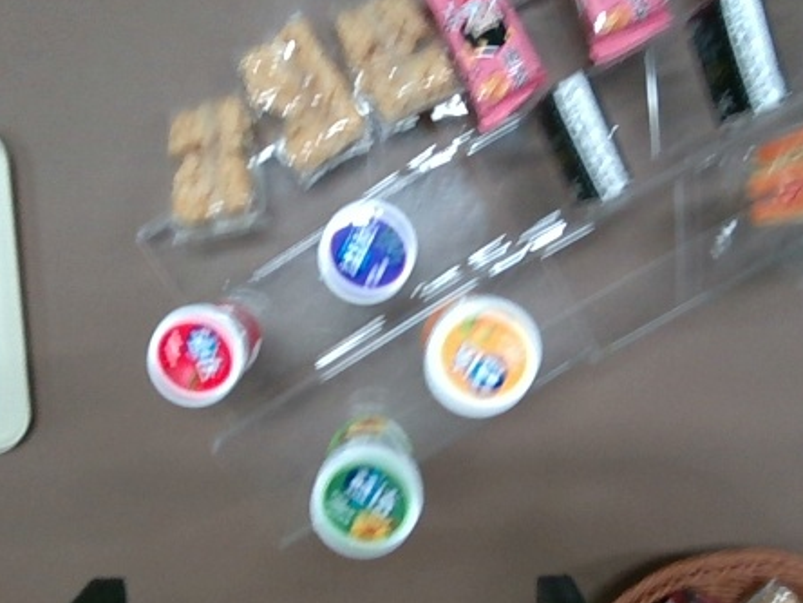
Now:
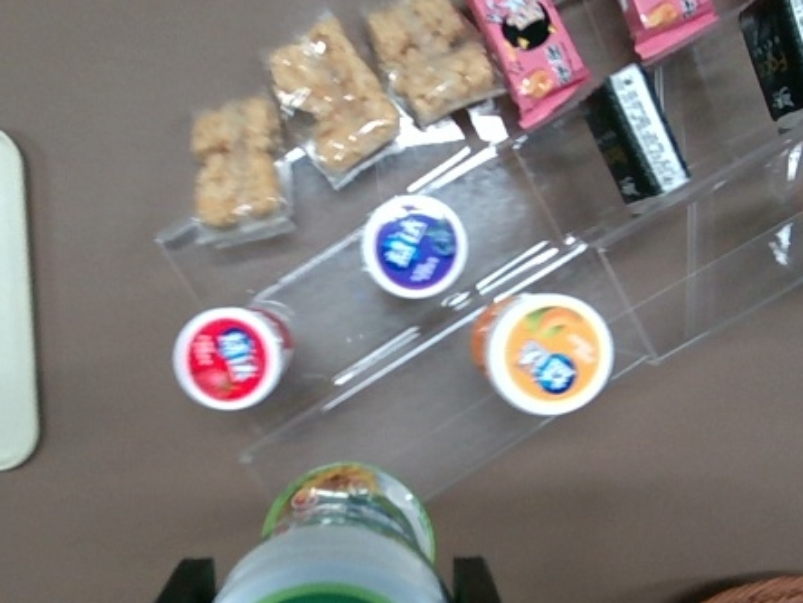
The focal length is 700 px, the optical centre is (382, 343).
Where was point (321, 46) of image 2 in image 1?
[291, 46]
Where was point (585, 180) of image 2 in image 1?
[539, 179]
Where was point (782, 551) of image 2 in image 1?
[731, 526]
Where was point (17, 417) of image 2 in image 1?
[10, 402]
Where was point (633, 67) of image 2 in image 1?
[580, 75]
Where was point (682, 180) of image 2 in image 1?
[626, 181]
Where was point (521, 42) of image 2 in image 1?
[481, 45]
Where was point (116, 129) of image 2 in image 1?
[97, 128]
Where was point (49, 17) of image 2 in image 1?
[30, 19]
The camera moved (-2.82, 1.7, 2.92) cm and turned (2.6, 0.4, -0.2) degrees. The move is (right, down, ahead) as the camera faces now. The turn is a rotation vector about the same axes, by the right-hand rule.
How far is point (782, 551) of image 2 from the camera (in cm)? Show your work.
Same point in image 1: (731, 526)
Lens distortion: small
With the camera's turn undone = (731, 526) rotated by (-2.6, -0.4, 0.2) degrees = (729, 561)
Parallax in x = 729 - 782 = -53 px
Pixels from centre = 729 - 382 = 347 px
Depth = (focal length · move right - pixels from centre · move ahead) / parallax = (700 · (-2.82) - 347 · 2.92) / (-53) = (-1974 - 1013.24) / (-53) = -2987.24 / (-53) = 56.4 cm
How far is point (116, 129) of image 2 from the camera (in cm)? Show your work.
Same point in image 1: (97, 128)
Lens distortion: small
With the camera's turn undone = (97, 128) rotated by (-2.6, -0.4, 0.2) degrees = (96, 161)
Parallax in y = 161 - 129 = 32 px
Pixels from centre = 161 - 343 = -182 px
Depth = (focal length · move down - pixels from centre · move ahead) / parallax = (700 · 1.7 - (-182) · 2.92) / 32 = (1190 - (-531.44)) / 32 = 1721.44 / 32 = 53.8 cm
